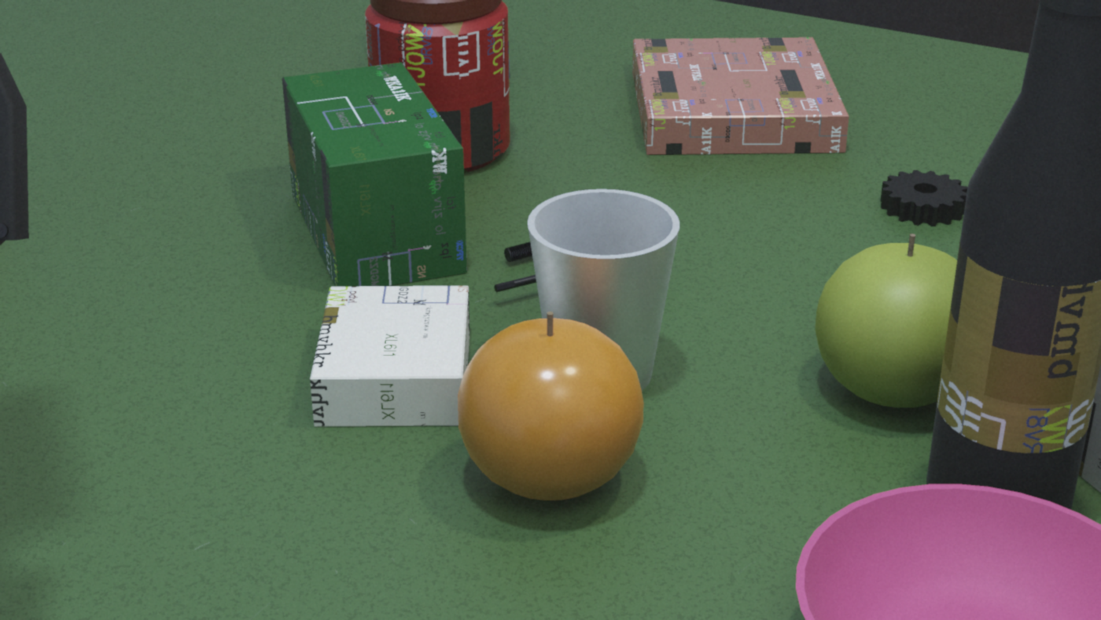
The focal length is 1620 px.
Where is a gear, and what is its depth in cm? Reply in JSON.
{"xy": [923, 197], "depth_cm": 89.5}
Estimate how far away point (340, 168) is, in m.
0.792
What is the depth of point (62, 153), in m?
0.977
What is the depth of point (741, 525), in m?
0.661
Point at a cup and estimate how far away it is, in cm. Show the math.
Location: (606, 281)
Opposite edges: (535, 271), (665, 296)
Size in pixels = √((665 - 535)² + (296 - 271)²) = 132 px
Real size ≈ 5.9 cm
Depth = focal length · real size / size in pixels = 1620 · 5.9 / 132 = 72.4 cm
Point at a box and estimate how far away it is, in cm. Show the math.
Location: (737, 97)
Opposite edges: (637, 97), (839, 95)
Size in pixels = √((839 - 637)² + (97 - 95)²) = 202 px
Real size ≈ 12.3 cm
Depth = focal length · real size / size in pixels = 1620 · 12.3 / 202 = 98.6 cm
